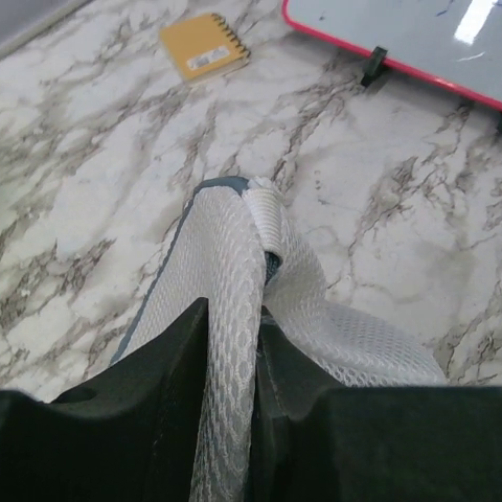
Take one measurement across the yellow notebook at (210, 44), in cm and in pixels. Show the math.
Physical size ≈ 8.1 cm
Edge pixels: (172, 57), (236, 36)
Size in the image = sqrt((236 - 172)^2 + (57 - 36)^2) = 67 px
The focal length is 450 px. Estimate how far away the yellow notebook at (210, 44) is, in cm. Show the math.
Depth = focal length * physical size / size in the image = 450 * 8.1 / 67 = 54.4 cm
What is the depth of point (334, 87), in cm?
51.1
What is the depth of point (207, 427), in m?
0.101
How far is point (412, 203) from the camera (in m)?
0.427
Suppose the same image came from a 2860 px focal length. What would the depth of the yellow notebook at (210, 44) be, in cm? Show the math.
Depth = focal length * physical size / size in the image = 2860 * 8.1 / 67 = 345.8 cm
